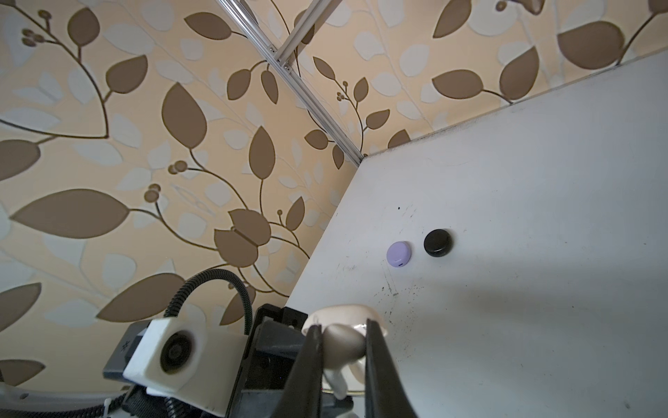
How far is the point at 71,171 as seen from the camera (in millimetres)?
469

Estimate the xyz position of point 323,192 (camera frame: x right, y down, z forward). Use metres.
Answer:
(-0.068, -0.034, 0.846)

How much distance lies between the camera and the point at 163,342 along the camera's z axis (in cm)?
13.8

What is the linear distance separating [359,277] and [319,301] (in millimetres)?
121

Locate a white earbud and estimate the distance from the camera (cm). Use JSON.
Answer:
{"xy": [343, 343], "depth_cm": 9.6}

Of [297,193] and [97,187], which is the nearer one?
[97,187]

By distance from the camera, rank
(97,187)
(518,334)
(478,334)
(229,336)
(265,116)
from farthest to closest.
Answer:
(265,116) > (97,187) > (478,334) > (518,334) > (229,336)

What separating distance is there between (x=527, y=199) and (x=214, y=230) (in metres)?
0.680

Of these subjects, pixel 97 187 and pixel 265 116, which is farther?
pixel 265 116

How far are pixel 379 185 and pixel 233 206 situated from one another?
41.7 centimetres

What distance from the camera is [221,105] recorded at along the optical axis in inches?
25.85

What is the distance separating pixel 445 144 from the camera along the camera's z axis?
1.955ft

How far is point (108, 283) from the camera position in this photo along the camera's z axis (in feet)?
1.599

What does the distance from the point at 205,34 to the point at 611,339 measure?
0.948m

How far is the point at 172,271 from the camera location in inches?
21.83

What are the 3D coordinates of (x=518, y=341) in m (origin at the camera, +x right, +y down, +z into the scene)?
(0.203, 0.151, 0.271)

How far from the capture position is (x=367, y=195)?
70.2 cm

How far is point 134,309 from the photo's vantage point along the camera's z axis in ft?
1.666
